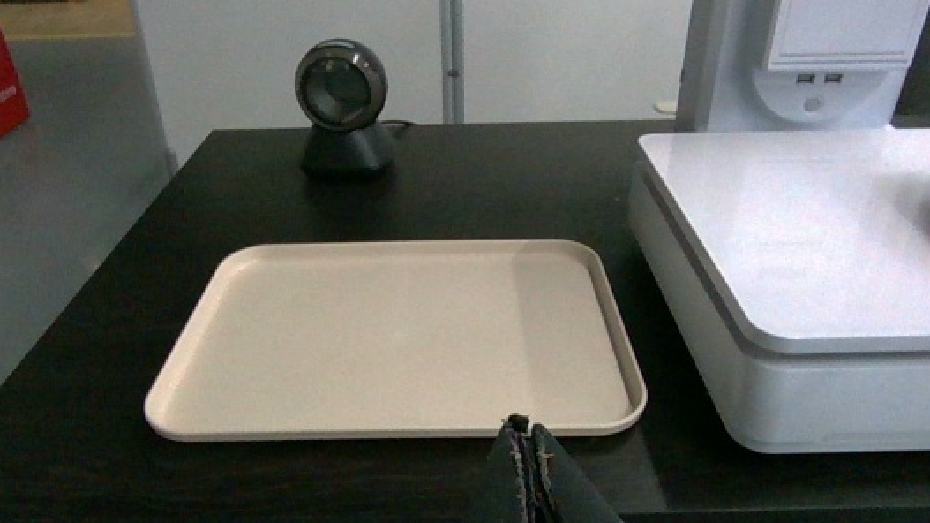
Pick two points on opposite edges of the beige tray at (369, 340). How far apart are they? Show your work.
True span ≈ 30.2 cm
Endpoints: (178, 343), (626, 336)
Span in pixels = √((626 − 178)² + (343 − 336)²) = 448 px
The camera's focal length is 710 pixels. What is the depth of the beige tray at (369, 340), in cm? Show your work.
Distance = focal length × true span / span in pixels = 710 × 30.2 / 448 = 47.9 cm
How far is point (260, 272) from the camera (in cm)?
57.6
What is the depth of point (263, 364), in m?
0.47
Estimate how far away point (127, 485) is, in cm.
39.1
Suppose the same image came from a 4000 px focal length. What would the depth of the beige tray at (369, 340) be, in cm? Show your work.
Distance = focal length × true span / span in pixels = 4000 × 30.2 / 448 = 269.6 cm
